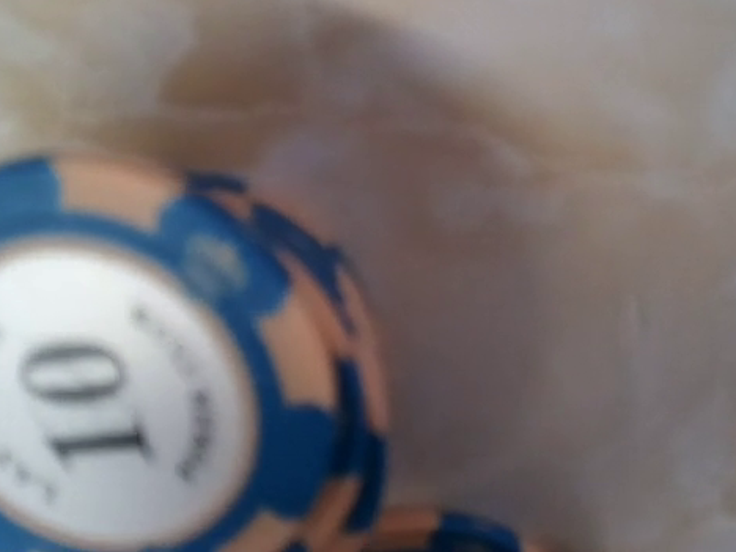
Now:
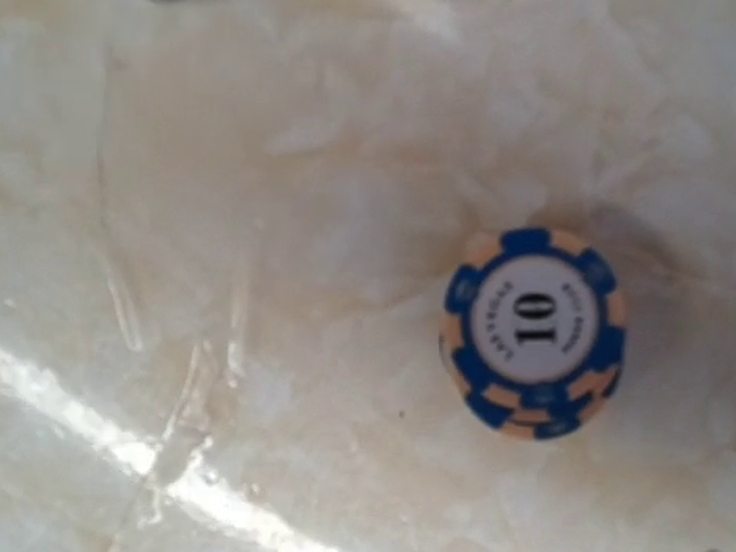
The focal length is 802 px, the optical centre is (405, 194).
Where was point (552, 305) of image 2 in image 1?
[118, 368]
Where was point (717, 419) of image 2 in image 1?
[689, 463]
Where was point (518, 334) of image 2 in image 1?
[53, 443]
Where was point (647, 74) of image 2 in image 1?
out of view
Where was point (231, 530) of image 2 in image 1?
out of view
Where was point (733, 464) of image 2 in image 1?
[729, 539]
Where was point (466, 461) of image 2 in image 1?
out of view
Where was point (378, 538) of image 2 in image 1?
out of view
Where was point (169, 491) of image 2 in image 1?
out of view
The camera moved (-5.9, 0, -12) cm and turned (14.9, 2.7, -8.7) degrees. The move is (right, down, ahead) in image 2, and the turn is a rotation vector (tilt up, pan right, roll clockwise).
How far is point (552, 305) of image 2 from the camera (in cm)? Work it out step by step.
Same point in image 1: (118, 368)
Lens distortion: too large to triangulate
Depth by eye ≈ 17.2 cm
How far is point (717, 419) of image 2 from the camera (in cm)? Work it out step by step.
Same point in image 1: (689, 463)
Lens distortion: too large to triangulate
Depth by eye ≈ 20.0 cm
